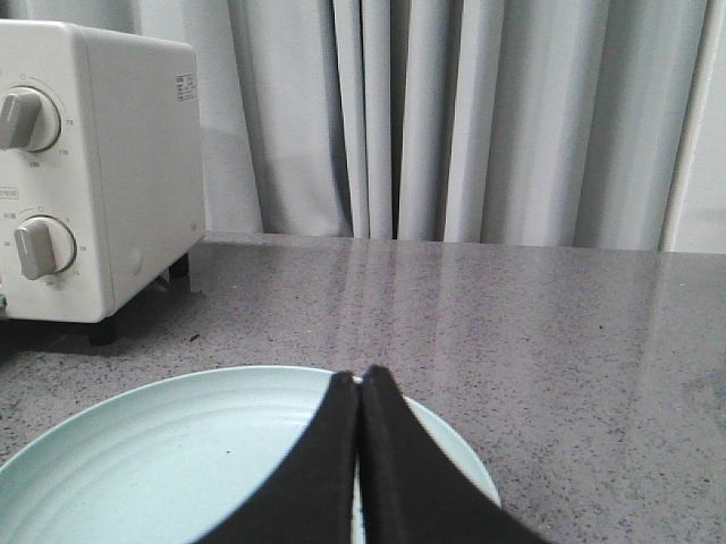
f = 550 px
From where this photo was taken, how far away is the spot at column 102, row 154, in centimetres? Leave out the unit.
33.8
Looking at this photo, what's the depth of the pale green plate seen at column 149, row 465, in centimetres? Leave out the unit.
26.3
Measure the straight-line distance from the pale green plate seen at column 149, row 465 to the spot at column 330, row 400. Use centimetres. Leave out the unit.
20.5
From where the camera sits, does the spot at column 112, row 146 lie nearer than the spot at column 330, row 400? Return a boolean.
false
